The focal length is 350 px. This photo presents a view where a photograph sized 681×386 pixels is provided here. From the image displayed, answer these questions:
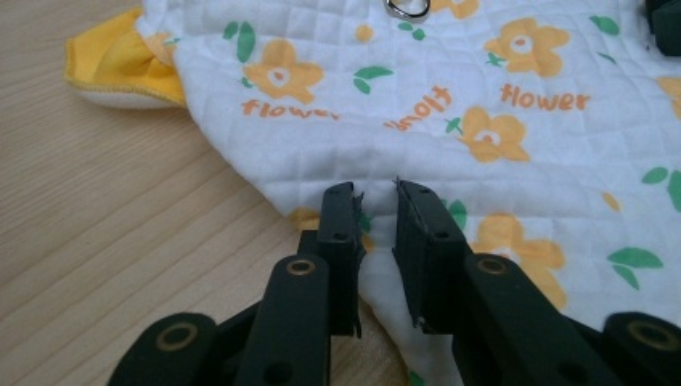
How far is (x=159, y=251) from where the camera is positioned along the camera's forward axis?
11.4 centimetres

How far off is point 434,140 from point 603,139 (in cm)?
5.0

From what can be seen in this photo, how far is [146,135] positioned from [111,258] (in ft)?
0.159

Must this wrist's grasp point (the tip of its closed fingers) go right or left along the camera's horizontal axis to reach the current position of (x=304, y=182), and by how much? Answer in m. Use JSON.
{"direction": "left", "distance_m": 0.019}

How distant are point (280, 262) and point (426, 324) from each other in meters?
0.034

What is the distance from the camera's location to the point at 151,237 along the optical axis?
0.116 metres

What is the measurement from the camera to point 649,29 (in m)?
0.140

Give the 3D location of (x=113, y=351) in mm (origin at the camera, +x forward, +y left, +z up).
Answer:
(101, 67, -46)

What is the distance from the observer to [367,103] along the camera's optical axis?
0.109 m

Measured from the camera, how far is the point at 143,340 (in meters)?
0.056

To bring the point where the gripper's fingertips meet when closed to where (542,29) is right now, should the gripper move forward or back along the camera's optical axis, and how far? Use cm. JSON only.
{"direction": "forward", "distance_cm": 1.9}

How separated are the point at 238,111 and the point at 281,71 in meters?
0.027

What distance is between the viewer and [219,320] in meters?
0.104

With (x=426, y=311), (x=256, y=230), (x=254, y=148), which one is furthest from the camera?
(x=256, y=230)

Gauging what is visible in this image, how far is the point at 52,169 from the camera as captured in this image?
129 millimetres

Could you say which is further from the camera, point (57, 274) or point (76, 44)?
point (76, 44)

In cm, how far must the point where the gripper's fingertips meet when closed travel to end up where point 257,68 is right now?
6.2

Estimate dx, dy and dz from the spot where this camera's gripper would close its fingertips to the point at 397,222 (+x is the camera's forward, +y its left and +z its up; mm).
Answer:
(-22, -5, 0)

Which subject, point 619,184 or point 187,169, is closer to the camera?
point 619,184

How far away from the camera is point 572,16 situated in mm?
136

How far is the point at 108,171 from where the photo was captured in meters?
0.128

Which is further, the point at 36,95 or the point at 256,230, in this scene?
the point at 36,95

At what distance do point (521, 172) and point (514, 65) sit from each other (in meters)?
0.059

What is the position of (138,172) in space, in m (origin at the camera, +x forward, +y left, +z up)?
(0.127, 0.074, 0.007)

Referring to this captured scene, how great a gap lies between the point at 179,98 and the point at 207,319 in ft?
0.298

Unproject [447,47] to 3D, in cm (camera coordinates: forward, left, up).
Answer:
(12.8, -3.9, 5.4)

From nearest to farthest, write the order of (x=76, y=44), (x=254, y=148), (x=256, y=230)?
(x=254, y=148), (x=256, y=230), (x=76, y=44)
